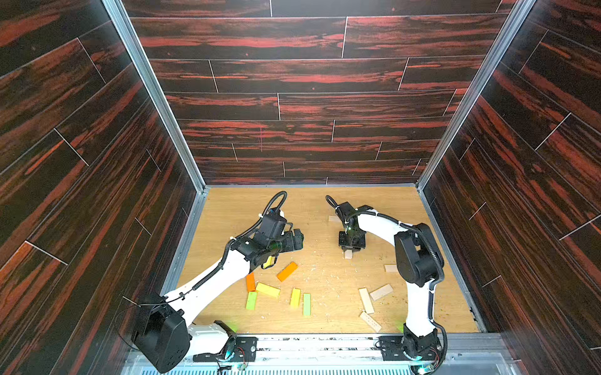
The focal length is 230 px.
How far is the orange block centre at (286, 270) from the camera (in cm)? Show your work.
True size ≈ 9.1 cm
Edge pixels: (278, 278), (295, 263)
Size in pixels = √((295 − 278)² + (278 − 263)²) = 23 px
Depth = focal length × true size ÷ size in pixels = 230 × 9.1 ÷ 23 = 91.0 cm
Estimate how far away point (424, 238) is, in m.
0.483
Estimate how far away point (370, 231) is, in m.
0.692
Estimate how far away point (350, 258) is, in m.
0.943
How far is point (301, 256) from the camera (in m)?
0.974
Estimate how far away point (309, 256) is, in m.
0.975
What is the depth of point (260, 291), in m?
0.855
